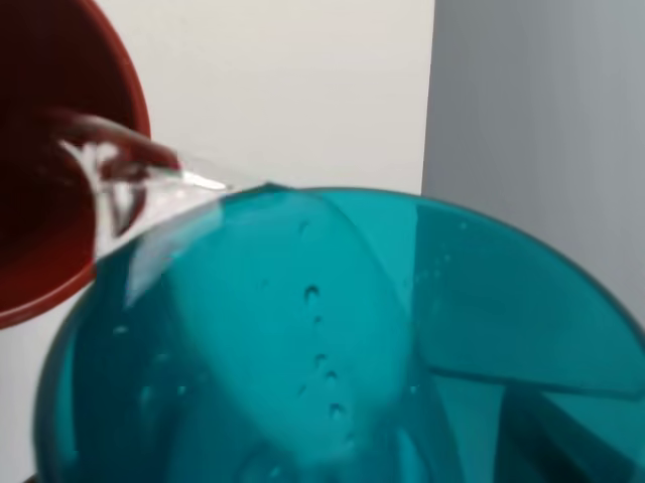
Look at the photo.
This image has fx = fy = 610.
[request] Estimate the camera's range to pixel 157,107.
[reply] 26.6 cm
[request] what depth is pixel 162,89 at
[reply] 26.8 cm
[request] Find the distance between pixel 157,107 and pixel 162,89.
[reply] 0.9 cm
